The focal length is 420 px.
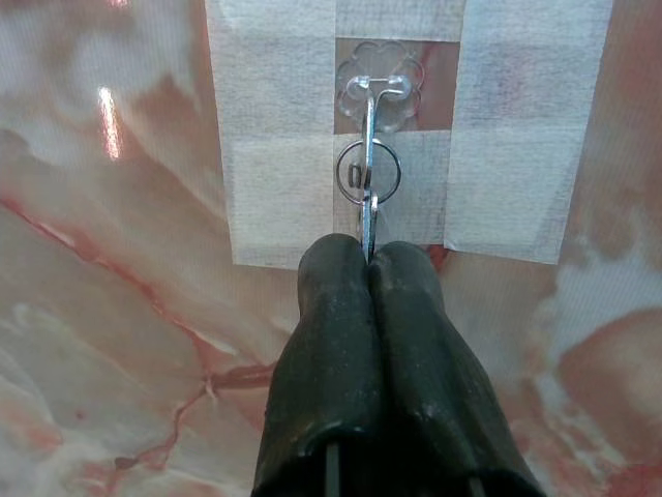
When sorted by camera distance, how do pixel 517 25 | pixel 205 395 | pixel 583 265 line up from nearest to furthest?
1. pixel 517 25
2. pixel 583 265
3. pixel 205 395

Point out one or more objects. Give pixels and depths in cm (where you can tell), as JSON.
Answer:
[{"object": "keys", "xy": [369, 181], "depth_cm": 11.4}, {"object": "clear hook", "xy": [378, 83]}]

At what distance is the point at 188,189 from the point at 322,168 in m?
0.04

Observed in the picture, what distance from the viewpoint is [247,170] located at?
0.389 ft

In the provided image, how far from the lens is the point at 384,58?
0.10 meters

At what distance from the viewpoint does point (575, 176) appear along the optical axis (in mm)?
107

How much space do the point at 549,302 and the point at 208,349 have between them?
4.58 inches

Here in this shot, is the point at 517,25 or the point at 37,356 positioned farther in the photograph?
the point at 37,356

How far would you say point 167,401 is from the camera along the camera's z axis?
17.0cm

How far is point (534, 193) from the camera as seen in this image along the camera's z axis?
111 mm

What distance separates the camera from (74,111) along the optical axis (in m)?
0.12

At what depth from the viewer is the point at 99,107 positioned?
0.380ft

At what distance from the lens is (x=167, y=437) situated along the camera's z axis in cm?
18.1

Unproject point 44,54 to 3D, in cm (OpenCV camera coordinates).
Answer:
(-7.7, -5.1, 11.1)

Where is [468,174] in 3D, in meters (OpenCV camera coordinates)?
(0.035, -0.019, 0.111)

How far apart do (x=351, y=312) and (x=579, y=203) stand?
0.08 meters

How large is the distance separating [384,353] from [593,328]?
0.10 metres

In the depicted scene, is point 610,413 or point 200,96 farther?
point 610,413
